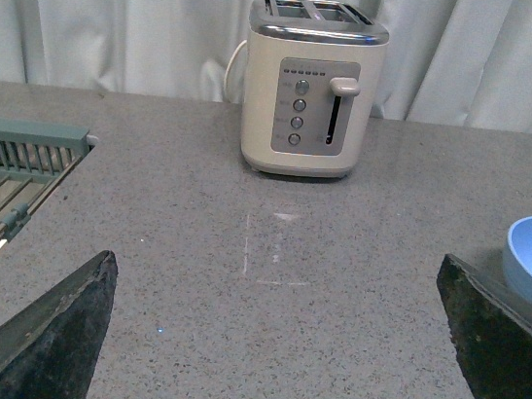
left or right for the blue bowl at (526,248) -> Going by the photo, right.
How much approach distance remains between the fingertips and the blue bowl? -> That'd be 21.9 cm.
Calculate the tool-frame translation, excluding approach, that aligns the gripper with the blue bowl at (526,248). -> The gripper should go 27.2 cm right and 16.7 cm down.
